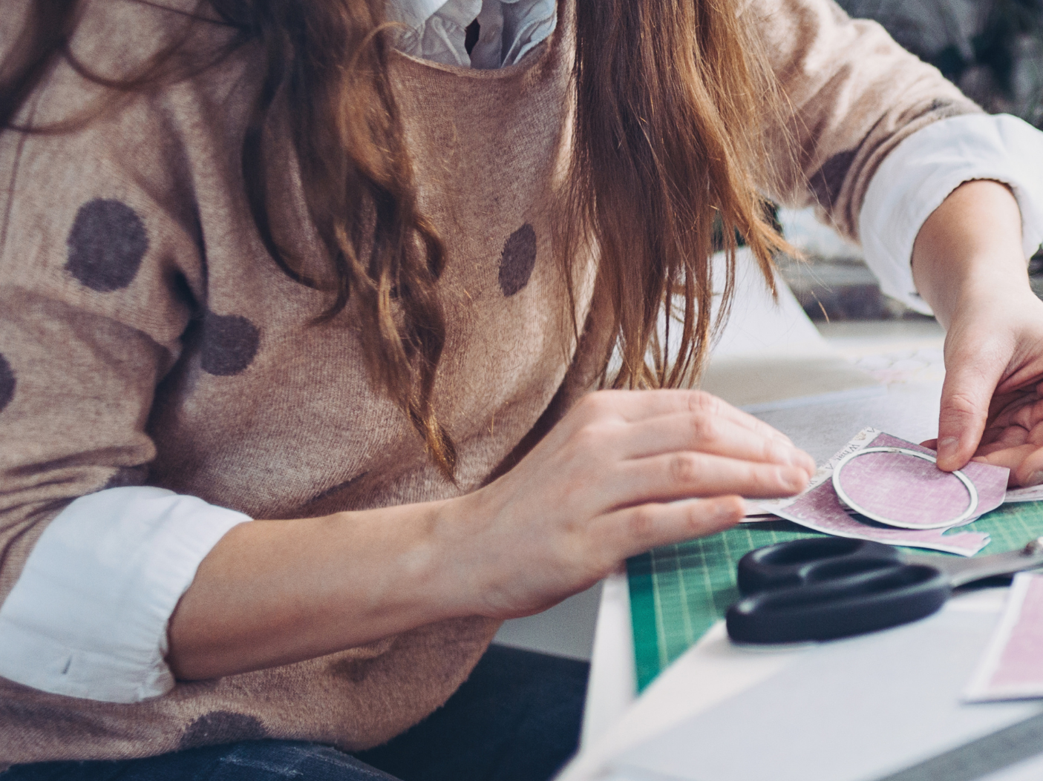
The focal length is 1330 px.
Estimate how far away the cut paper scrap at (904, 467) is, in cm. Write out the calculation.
Endpoints: (806, 488), (986, 542)
Real size ~ 9.1 cm
Size in the image = sqrt((986 - 806)**2 + (542 - 488)**2) = 188 px
Distance from the camera = focal length * real size / size in the image = 1330 * 9.1 / 188 = 64.4 cm
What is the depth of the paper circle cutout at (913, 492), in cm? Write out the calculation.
Endpoints: (831, 476), (978, 498)
Real size ~ 7.4 cm
Size in the image = sqrt((978 - 831)**2 + (498 - 476)**2) = 149 px
Distance from the camera = focal length * real size / size in the image = 1330 * 7.4 / 149 = 66.1 cm
